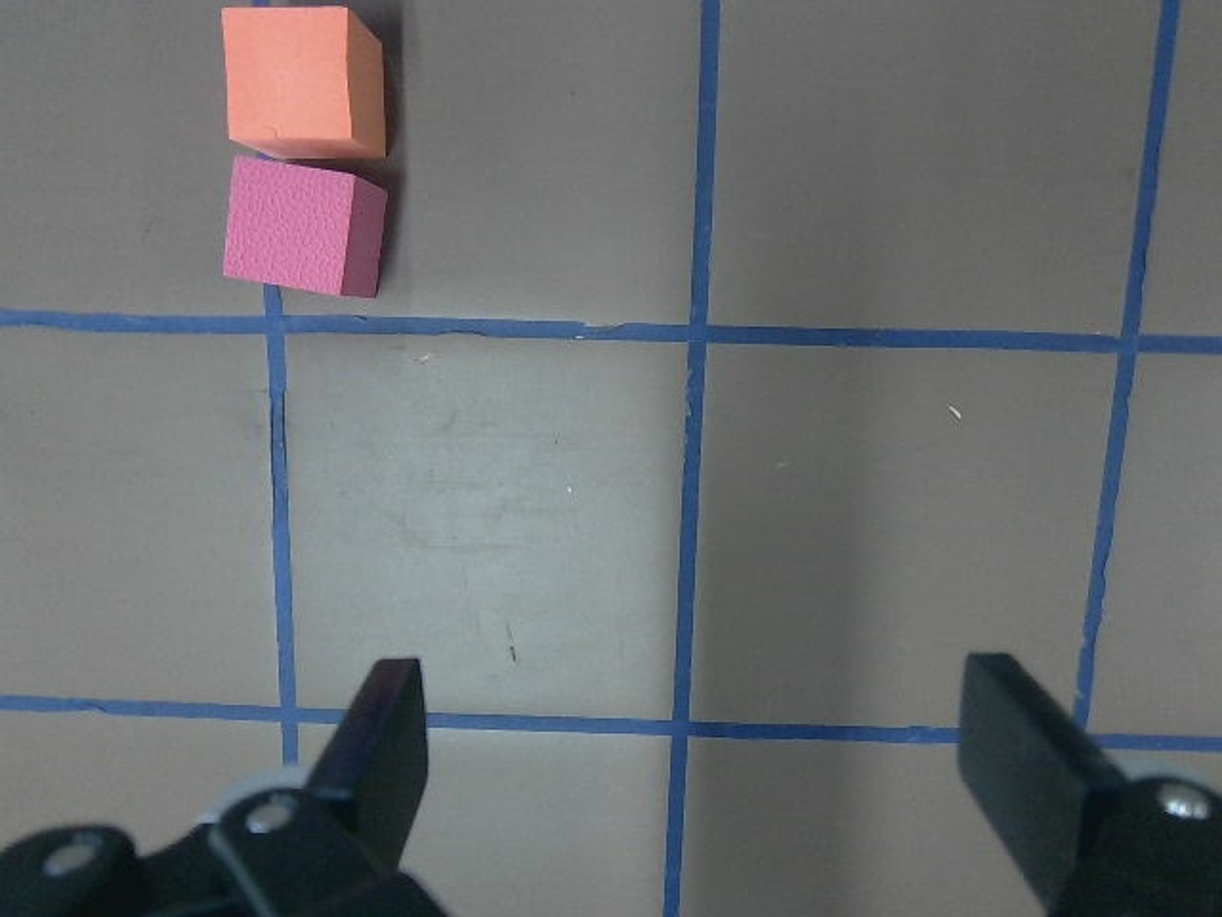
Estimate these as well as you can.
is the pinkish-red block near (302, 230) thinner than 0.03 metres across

Nope

